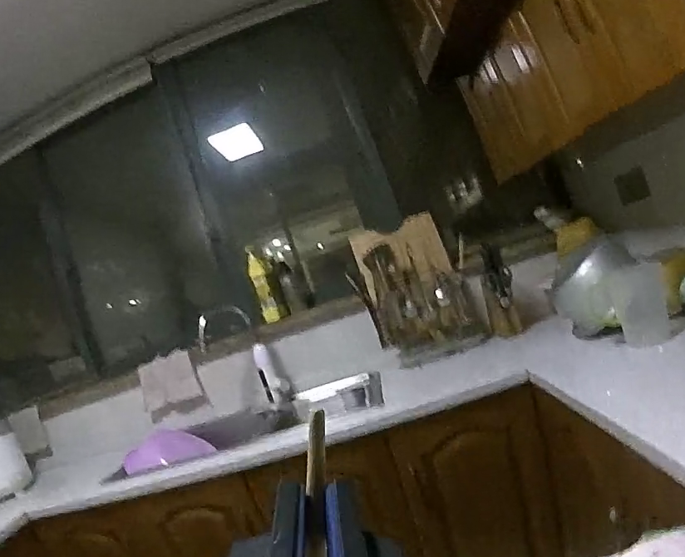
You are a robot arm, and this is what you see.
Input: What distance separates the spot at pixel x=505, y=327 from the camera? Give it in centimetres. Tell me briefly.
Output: About 146 cm from the camera.
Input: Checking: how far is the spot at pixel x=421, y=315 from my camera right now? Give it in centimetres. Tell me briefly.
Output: About 148 cm.
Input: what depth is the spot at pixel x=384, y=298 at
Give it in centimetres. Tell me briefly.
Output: 149 cm from the camera.
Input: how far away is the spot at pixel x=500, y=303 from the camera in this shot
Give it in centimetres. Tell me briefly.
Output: It's roughly 144 cm from the lens.
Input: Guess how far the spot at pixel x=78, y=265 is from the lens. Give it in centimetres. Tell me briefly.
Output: The depth is 190 cm.
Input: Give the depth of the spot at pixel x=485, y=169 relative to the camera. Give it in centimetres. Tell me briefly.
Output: I'd estimate 180 cm.
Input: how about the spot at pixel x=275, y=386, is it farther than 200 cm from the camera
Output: No.
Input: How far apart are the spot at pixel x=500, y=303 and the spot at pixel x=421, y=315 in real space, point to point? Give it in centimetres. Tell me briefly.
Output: About 24 cm.
